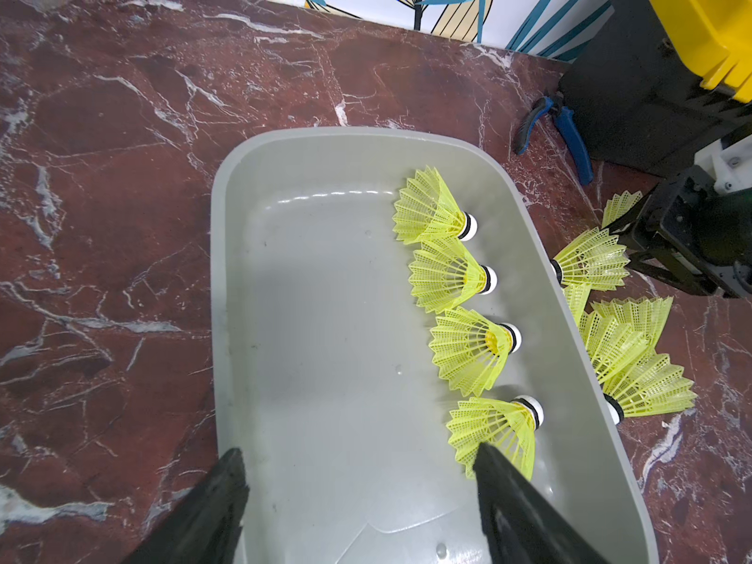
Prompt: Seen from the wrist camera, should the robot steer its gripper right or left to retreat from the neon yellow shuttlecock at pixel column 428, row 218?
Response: left

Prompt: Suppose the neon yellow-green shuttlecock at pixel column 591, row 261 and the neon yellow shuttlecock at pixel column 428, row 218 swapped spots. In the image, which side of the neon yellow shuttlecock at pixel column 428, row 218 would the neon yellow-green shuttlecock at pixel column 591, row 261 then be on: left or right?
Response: left

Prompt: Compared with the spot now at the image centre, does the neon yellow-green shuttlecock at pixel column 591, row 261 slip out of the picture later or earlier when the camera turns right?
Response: later

